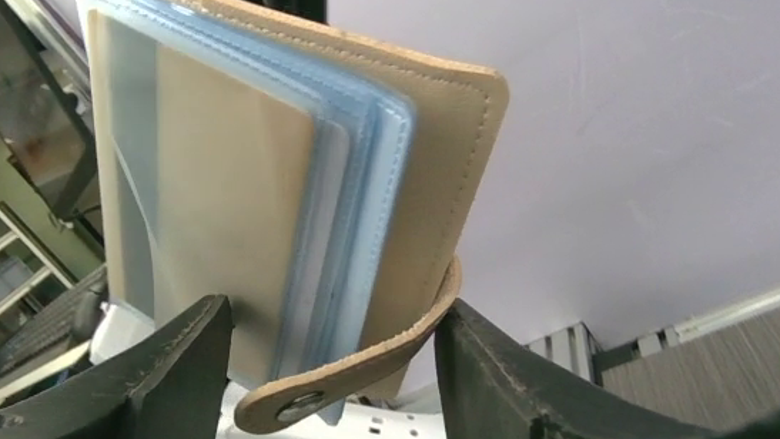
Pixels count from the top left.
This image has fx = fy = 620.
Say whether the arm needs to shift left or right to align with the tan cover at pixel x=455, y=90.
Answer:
Right, I think.
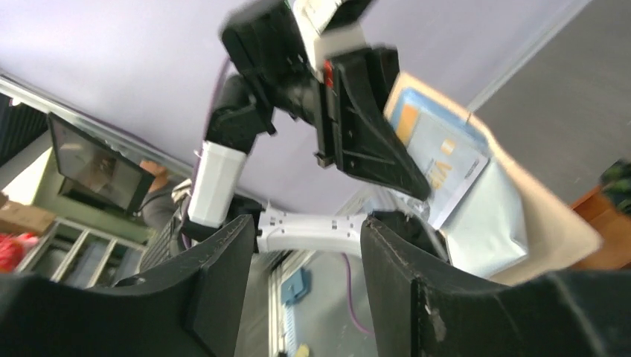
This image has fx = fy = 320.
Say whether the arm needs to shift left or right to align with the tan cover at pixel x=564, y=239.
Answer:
Right, I think.
